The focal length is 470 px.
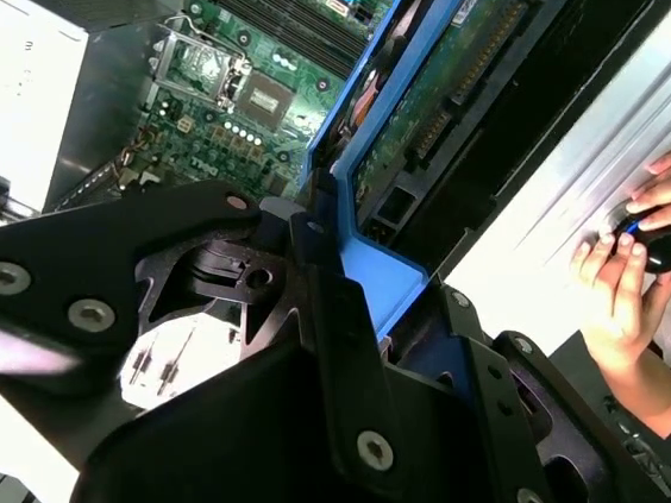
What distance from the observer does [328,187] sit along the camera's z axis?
0.15 metres

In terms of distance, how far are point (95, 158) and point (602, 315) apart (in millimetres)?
492

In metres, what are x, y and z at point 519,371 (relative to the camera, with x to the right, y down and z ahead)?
(0.046, 0.030, 0.117)

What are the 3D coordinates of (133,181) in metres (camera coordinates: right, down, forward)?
(-0.190, -0.066, 0.441)

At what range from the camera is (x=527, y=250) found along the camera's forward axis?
0.50 m

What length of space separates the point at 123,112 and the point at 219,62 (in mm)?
90

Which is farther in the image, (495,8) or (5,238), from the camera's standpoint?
(495,8)

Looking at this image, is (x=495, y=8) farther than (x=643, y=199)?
No

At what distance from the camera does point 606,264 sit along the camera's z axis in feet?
1.51

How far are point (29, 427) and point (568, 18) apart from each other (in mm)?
128

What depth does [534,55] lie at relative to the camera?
0.11 m

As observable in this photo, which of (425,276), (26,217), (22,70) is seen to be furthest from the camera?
(26,217)

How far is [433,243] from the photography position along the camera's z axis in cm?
13.5

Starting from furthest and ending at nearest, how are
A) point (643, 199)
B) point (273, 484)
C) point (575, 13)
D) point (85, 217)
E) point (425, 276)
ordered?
point (643, 199)
point (425, 276)
point (575, 13)
point (85, 217)
point (273, 484)

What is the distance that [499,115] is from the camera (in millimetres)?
117

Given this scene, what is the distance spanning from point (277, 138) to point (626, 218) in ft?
1.13

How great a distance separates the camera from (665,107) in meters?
0.42

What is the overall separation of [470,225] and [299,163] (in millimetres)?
329

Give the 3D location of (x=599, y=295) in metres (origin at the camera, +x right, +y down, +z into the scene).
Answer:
(0.262, 0.044, 0.465)

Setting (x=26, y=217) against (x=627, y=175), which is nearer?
(x=26, y=217)

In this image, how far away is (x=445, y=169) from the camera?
126 millimetres

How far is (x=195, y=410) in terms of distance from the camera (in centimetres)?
6.6

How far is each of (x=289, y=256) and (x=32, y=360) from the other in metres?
0.06
